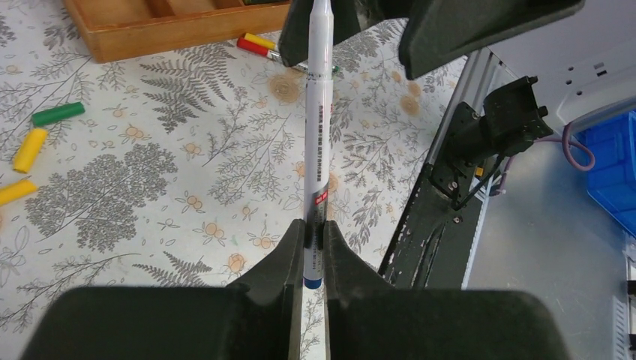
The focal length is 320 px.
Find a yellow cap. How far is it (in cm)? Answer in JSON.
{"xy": [36, 136], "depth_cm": 29.1}
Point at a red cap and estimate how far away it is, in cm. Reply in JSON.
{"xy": [244, 44], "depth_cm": 42.5}
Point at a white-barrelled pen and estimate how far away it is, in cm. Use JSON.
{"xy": [319, 217], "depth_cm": 12.1}
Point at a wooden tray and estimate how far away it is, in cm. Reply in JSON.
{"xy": [129, 28], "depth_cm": 32.3}
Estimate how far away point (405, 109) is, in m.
0.53
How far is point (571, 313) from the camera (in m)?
0.54
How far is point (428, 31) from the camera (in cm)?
10.0
